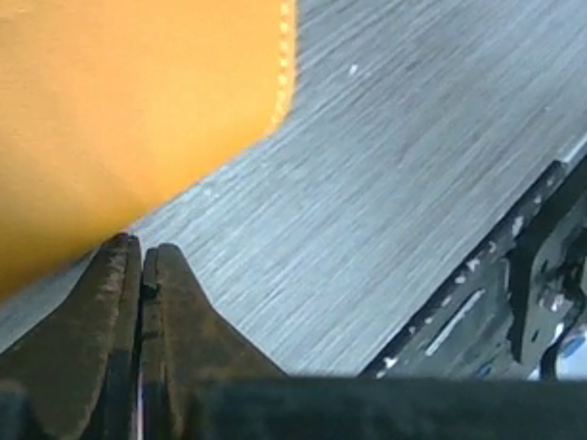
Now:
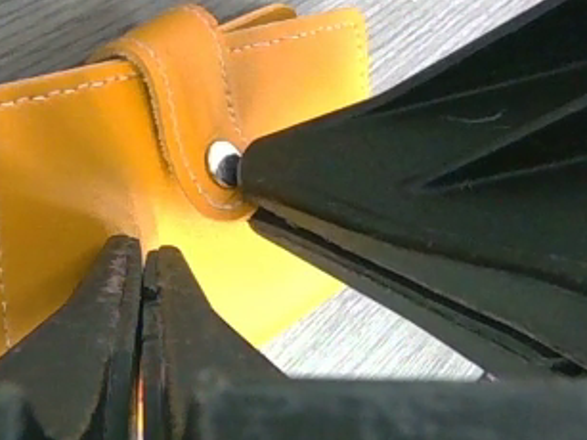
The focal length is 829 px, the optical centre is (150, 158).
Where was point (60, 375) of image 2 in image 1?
on the gripper
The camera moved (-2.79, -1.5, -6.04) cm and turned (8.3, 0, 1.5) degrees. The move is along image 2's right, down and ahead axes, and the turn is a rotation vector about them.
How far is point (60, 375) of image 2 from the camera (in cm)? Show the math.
In image 1: it moves with the camera, so can't triangulate
Depth: about 8.3 cm
